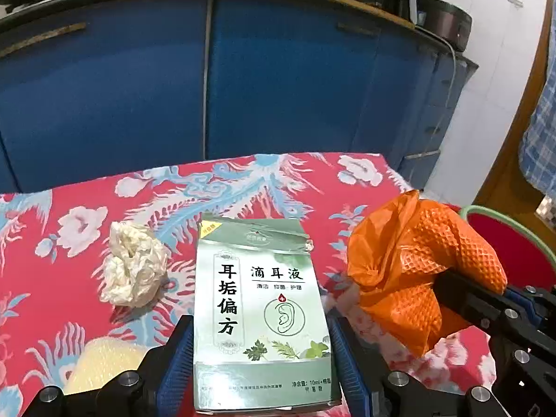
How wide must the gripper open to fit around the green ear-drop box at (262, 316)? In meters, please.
roughly 0.055 meters

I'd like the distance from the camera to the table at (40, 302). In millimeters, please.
roughly 186 millimeters

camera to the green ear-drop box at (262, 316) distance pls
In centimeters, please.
roughly 11.5 centimeters

